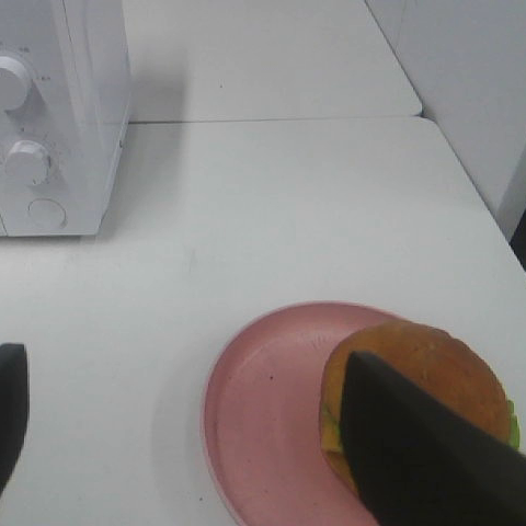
In the left-right direction, how far is the round knob at (29, 161) from the fingers?
Answer: 13.6 cm to the left
Which direction, left or right, aligns the end effector with the pink plate at (274, 479)?
Answer: right
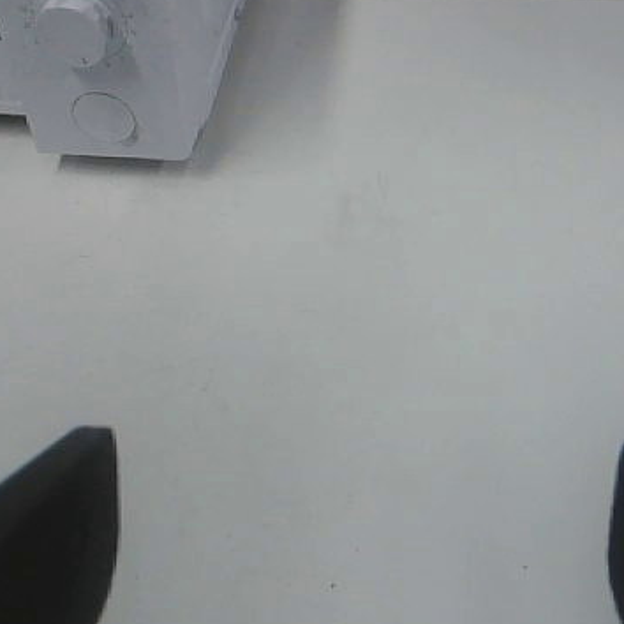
In the left-right direction, how far is the round knob at (76, 29) from the fingers?
Answer: 14.9 cm to the left
